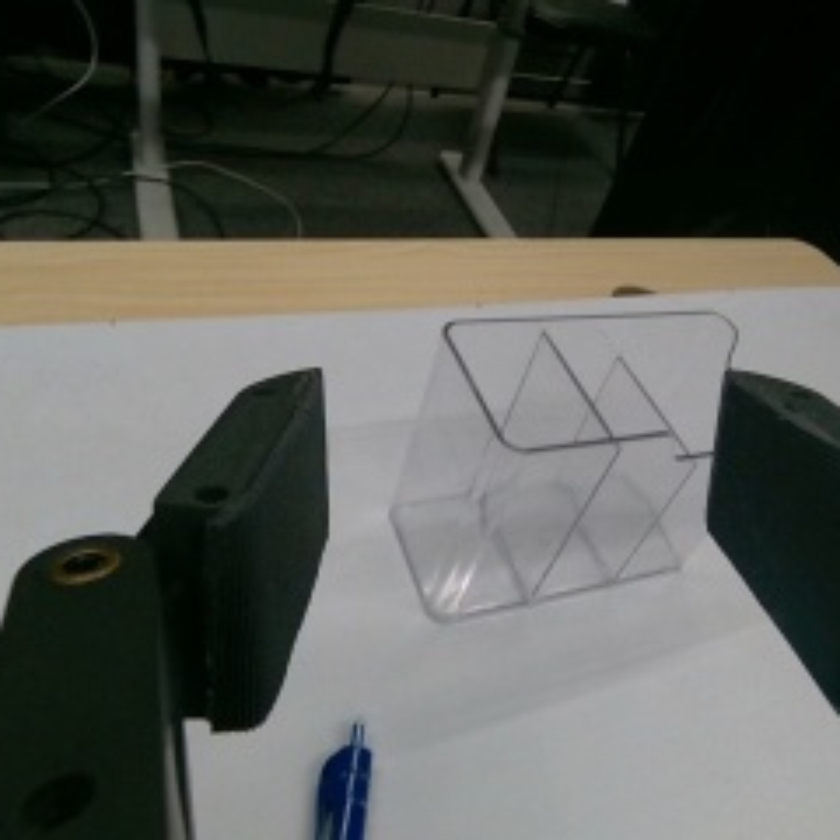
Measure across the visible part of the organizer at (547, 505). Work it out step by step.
Physical size ≈ 11.2 cm
Opposite edges: (561, 316), (571, 592)
Apparent size = √((571 − 561)² + (592 − 316)²) = 276 px
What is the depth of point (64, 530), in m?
0.276
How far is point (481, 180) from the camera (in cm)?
178.8
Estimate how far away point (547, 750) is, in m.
0.265
